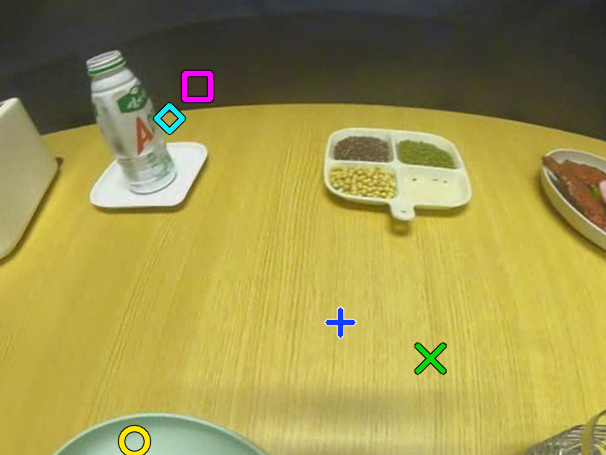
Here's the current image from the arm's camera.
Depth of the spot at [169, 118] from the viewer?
Approximately 26.2 in
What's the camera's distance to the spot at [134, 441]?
Approximately 8.5 in
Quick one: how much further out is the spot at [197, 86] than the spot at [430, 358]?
Approximately 14.1 in
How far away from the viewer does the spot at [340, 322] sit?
Approximately 12.3 in
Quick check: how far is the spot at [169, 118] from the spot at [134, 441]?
Approximately 23.7 in
